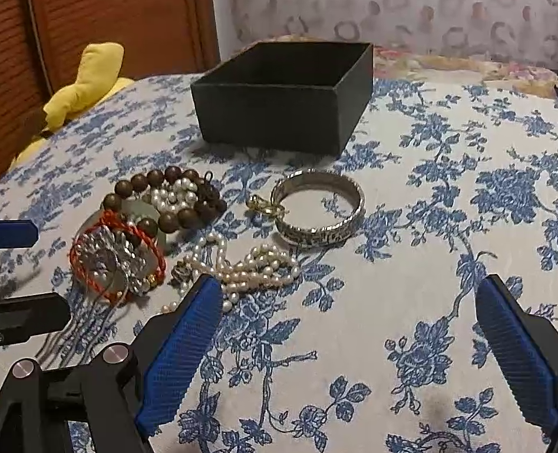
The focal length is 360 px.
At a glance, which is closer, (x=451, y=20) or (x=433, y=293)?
(x=433, y=293)

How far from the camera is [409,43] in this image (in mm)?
1838

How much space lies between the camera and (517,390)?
0.072 m

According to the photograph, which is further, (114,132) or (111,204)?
(114,132)

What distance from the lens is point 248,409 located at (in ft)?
0.472

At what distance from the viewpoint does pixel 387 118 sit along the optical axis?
0.307m

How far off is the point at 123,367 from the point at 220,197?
0.578 ft

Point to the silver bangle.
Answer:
[319, 214]

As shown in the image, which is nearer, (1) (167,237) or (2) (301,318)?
(2) (301,318)

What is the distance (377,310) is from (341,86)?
0.158m

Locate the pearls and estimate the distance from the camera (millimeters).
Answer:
(251, 264), 197 millimeters

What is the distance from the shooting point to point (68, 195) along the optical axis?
29.6cm

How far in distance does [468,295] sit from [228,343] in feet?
0.397

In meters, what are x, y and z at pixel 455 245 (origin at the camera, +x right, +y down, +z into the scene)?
(0.098, 0.013, 0.188)

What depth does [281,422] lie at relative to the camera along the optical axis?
13.8 centimetres

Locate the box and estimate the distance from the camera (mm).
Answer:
(284, 96), 253 mm

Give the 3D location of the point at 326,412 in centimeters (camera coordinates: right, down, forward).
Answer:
(1.6, 7.8, 13.7)

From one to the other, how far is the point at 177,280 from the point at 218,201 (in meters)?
0.062

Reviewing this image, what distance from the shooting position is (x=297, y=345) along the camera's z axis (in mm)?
164

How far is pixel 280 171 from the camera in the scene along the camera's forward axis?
0.884 ft
